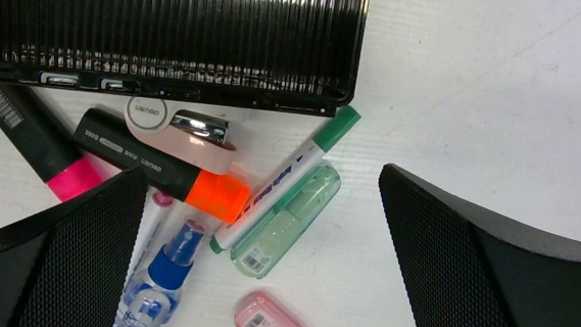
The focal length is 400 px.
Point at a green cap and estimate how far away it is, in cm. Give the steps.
Position in the image: (338, 126)
Opposite edges: (318, 145), (354, 109)
Size in the image = √((354 − 318)² + (145 − 109)²) = 51 px
Physical size ≈ 3.0 cm
Depth = focal length × physical size / size in the image = 400 × 3.0 / 51 = 23.5 cm
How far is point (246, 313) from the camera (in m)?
0.255
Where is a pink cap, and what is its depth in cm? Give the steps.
Position in the image: (80, 177)
Opposite edges: (56, 195), (94, 168)
Size in the image = √((94 − 56)² + (195 − 168)²) = 47 px
Physical size ≈ 2.5 cm
Depth = focal length × physical size / size in the image = 400 × 2.5 / 47 = 21.3 cm
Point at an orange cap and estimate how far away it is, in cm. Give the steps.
Position in the image: (221, 195)
Opposite edges: (195, 183), (243, 206)
Size in the image = √((243 − 195)² + (206 − 183)²) = 53 px
Physical size ≈ 3.1 cm
Depth = focal length × physical size / size in the image = 400 × 3.1 / 53 = 23.4 cm
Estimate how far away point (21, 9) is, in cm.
21.1
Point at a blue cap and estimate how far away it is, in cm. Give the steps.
Position in the image: (171, 266)
Opposite edges: (159, 284), (198, 225)
Size in the image = √((198 − 159)² + (284 − 225)²) = 71 px
Physical size ≈ 4.0 cm
Depth = focal length × physical size / size in the image = 400 × 4.0 / 71 = 22.5 cm
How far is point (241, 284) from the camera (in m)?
0.263
